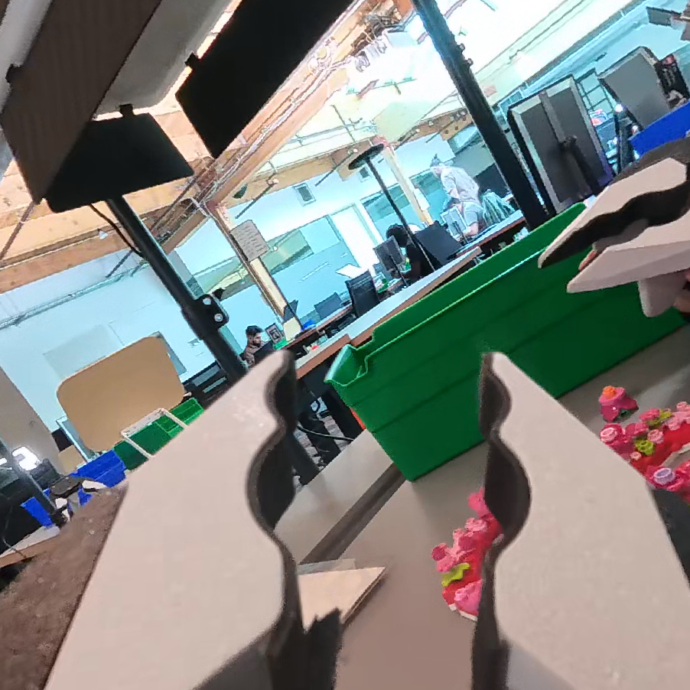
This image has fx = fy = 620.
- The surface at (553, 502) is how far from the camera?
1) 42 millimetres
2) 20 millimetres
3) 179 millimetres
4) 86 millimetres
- 4
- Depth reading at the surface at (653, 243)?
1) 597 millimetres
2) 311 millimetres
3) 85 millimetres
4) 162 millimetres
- 2
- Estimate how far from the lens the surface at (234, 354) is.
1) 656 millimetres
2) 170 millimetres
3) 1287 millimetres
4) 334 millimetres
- 1
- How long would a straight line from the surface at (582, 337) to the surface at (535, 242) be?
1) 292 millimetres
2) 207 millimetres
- 2
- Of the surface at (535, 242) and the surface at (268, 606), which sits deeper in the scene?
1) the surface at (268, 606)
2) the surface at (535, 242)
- 2
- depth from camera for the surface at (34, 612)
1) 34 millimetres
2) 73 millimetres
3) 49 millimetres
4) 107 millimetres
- 2
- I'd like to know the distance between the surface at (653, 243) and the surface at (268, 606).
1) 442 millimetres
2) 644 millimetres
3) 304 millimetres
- 3
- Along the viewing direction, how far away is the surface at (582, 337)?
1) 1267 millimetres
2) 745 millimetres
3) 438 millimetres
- 3
